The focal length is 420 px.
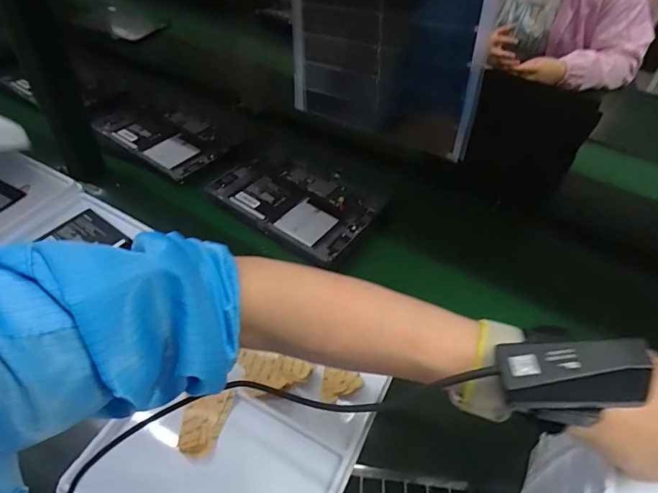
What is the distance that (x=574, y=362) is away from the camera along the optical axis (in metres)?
0.220

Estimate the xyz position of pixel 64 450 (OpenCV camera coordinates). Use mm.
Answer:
(-267, 206, 422)

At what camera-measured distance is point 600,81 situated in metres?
1.083

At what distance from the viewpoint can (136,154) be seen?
0.770 m

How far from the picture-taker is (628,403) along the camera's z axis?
222 millimetres

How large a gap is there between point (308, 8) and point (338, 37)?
1.22 inches

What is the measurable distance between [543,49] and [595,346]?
1.208m

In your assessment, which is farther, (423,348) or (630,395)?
(423,348)

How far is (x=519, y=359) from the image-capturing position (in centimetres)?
23.2

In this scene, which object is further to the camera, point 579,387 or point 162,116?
point 162,116

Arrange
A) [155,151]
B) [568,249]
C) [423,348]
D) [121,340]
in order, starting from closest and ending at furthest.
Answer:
1. [121,340]
2. [423,348]
3. [568,249]
4. [155,151]

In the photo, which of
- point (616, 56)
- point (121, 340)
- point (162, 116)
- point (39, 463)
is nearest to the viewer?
point (121, 340)

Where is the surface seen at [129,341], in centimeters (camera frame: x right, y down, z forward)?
(-10.5, 5.0, 22.0)

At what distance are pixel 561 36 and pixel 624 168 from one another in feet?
1.400

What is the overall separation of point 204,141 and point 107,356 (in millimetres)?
658

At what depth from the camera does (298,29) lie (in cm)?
33.9

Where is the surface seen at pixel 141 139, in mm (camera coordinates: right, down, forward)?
(-365, -209, 814)

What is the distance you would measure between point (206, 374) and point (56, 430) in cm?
8.8

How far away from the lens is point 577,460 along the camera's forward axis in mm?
340

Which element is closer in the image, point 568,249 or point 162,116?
point 568,249

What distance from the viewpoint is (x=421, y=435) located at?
51.5cm

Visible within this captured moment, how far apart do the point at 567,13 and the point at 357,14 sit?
1.059 m

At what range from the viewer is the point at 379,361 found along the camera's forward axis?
0.922 ft
